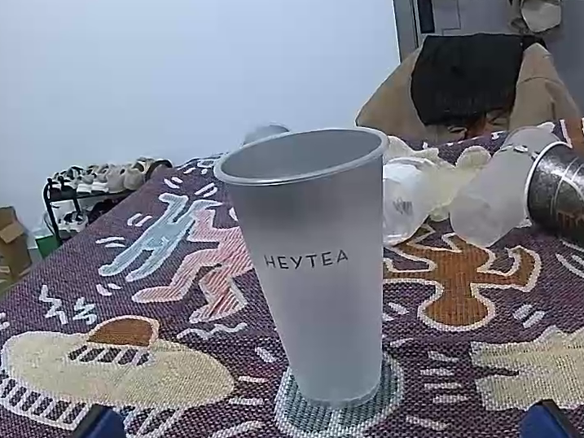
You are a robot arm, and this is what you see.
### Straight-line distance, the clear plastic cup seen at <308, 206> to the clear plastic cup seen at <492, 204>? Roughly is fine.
0.27 metres

